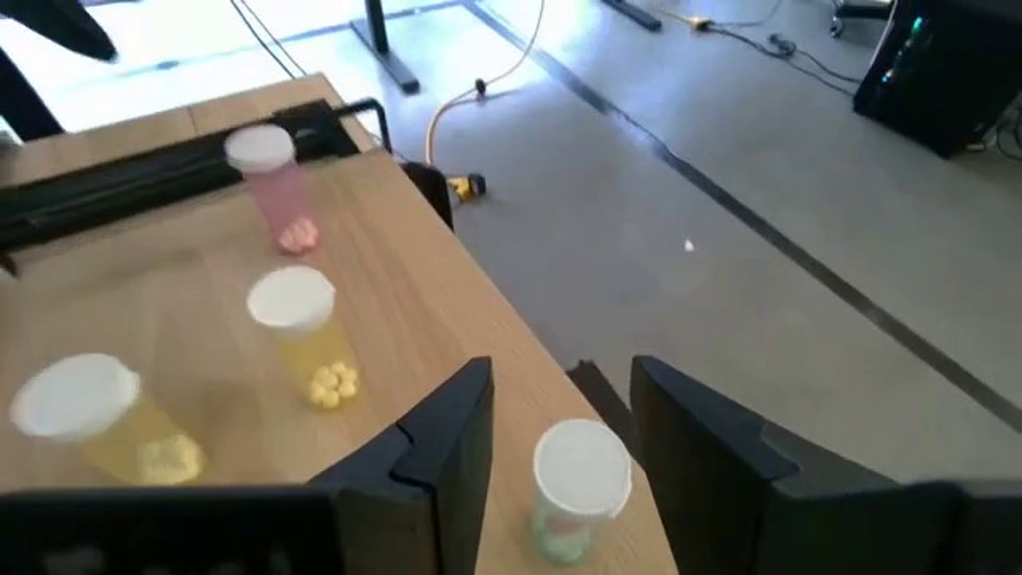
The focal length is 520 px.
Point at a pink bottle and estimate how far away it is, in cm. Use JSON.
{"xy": [257, 146], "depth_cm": 22.4}
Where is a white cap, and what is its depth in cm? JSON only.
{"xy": [80, 393], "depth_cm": 14.6}
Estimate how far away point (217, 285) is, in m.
0.250
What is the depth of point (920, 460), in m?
1.231
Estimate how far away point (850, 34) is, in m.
2.678
